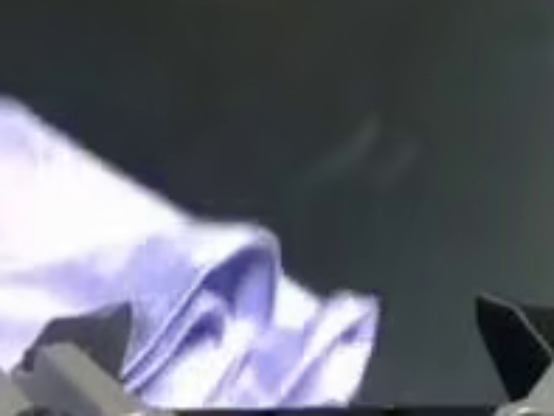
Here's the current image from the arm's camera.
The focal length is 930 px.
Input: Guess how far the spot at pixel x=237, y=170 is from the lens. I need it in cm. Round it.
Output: Estimated at 35 centimeters.
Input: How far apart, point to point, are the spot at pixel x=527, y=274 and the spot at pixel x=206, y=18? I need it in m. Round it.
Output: I'd say 0.19 meters.
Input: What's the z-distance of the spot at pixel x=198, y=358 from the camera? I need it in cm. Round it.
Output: Looks like 26 centimeters.
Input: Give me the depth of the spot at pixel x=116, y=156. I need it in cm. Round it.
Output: Somewhere near 35 centimeters.
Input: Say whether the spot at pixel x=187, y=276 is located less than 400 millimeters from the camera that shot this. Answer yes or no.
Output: Yes
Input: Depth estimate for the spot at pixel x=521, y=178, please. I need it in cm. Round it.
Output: About 35 centimeters.
